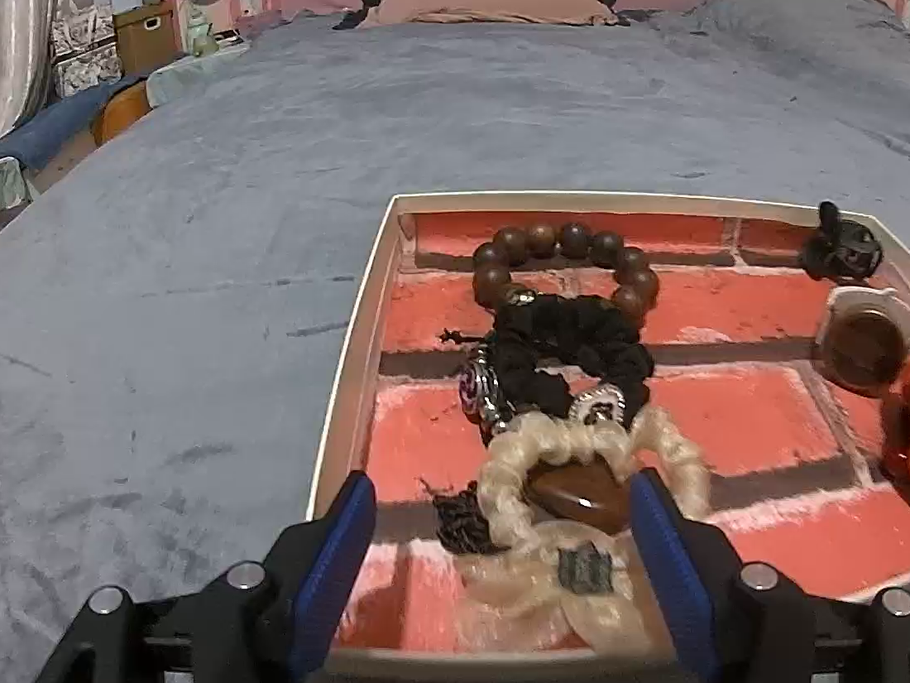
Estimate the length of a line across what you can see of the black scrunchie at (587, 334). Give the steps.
Actual size ≈ 6.5 cm
Opposite edges: (489, 348), (653, 365)
Size in pixels = √((653 − 489)² + (365 − 348)²) = 165 px
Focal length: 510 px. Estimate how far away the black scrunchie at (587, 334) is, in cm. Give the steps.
Distance from the camera = focal length × actual size ÷ size in pixels = 510 × 6.5 ÷ 165 = 20.1 cm
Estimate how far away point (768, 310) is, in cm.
25.4
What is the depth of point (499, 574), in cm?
12.1
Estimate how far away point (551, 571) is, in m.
0.121
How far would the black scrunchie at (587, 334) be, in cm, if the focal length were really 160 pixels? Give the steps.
Distance from the camera = focal length × actual size ÷ size in pixels = 160 × 6.5 ÷ 165 = 6.3 cm
